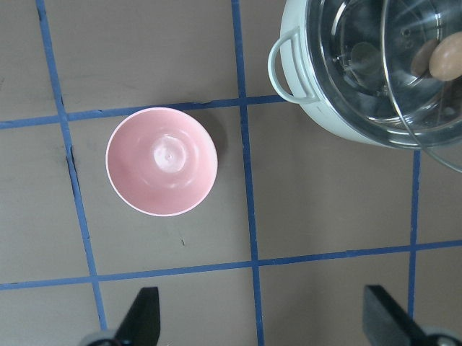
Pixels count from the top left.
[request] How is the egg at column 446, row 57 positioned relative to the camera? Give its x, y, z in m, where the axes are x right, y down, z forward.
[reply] (0.239, -0.130, 0.374)
